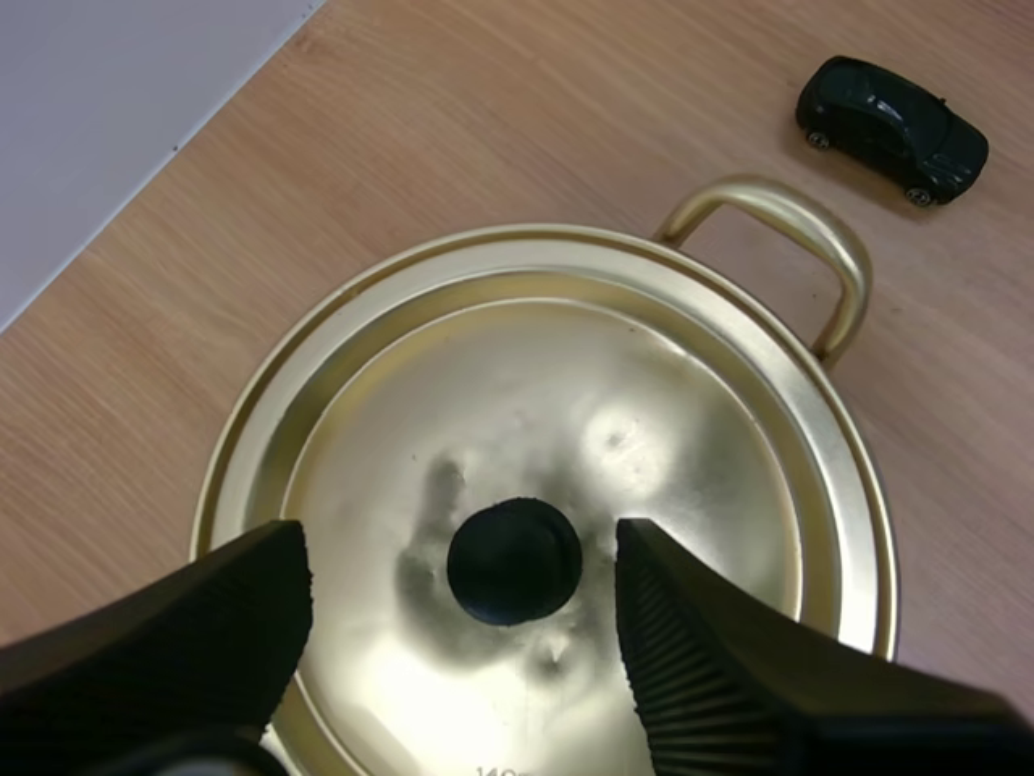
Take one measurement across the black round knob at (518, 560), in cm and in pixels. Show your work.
True size ≈ 3.1 cm
Endpoints: (447, 580), (580, 544)
Size in the image = √((580 − 447)² + (580 − 544)²) = 138 px
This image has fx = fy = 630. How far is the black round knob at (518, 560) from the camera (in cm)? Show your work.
Depth = focal length × true size / size in the image = 630 × 3.1 / 138 = 14.2 cm
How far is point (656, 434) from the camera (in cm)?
15.5
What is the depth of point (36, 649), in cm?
6.6
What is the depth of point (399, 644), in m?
0.148
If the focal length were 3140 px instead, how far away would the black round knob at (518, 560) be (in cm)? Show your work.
Depth = focal length × true size / size in the image = 3140 × 3.1 / 138 = 70.5 cm
